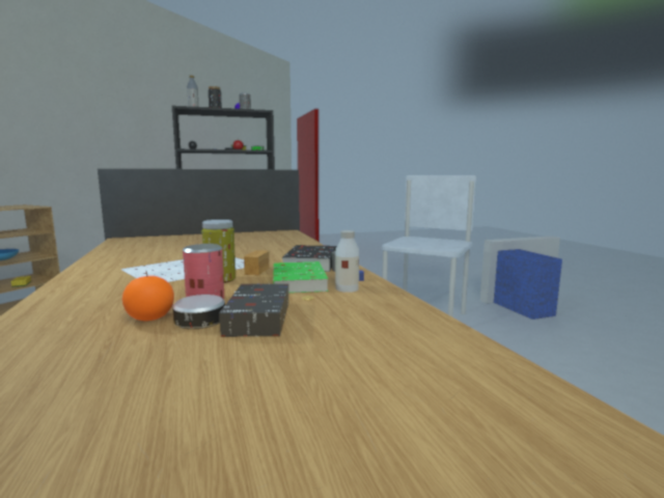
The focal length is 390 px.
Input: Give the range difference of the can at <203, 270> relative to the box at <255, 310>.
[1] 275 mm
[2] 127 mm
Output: [2] 127 mm
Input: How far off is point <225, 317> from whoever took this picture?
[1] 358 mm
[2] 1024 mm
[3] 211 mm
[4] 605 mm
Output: [4] 605 mm
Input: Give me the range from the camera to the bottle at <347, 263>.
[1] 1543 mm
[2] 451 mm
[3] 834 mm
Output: [3] 834 mm
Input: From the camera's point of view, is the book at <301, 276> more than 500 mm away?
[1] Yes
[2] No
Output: [1] Yes
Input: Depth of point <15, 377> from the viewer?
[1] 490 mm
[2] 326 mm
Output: [1] 490 mm
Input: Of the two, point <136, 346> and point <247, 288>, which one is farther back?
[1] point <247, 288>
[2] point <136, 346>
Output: [1] point <247, 288>
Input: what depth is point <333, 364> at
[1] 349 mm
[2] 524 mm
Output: [2] 524 mm
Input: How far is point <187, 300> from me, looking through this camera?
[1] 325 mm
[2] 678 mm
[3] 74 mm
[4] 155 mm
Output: [2] 678 mm
